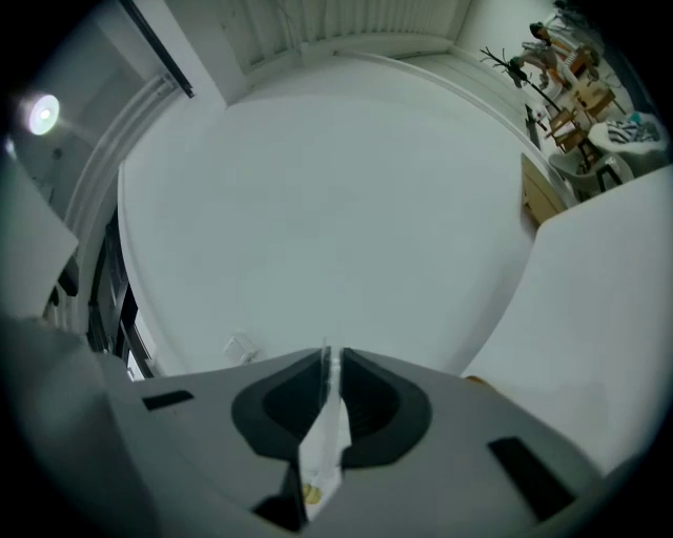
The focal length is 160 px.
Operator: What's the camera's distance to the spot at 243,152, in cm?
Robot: 51
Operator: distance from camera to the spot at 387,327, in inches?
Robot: 17
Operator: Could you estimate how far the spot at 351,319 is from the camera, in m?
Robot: 0.43
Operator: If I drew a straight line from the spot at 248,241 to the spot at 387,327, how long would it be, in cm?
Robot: 50
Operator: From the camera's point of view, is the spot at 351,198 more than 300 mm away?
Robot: Yes.
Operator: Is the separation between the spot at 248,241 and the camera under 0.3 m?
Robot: No.
